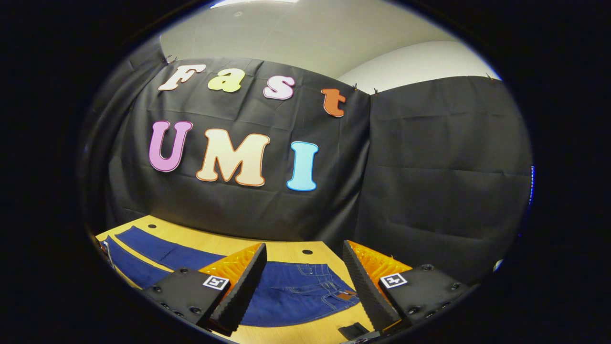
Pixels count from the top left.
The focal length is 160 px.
Please tell me the depth of the black cloth wall at x=429, y=191 as seen from the camera. 24.7 inches.
How far back from the lens is the waist at x=331, y=286? 15.1 inches.
Distance of the point at x=347, y=200 from the lens? 38.3 inches.
